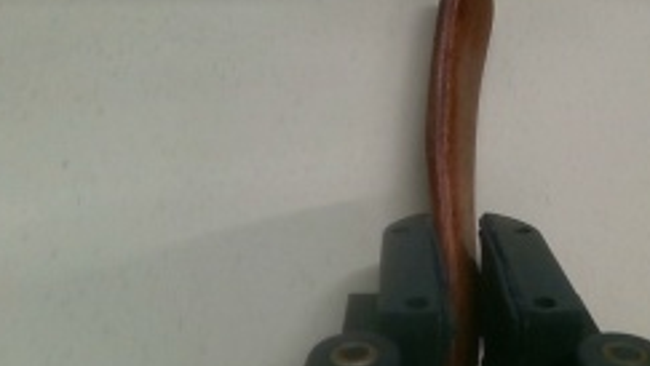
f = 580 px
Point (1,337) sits 4 inches from the camera.
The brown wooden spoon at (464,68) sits 5 inches from the camera.
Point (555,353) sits 3 inches from the camera.
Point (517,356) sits 3 inches from the camera.
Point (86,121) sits 4 inches from the camera.
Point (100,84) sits 5 inches from the camera.
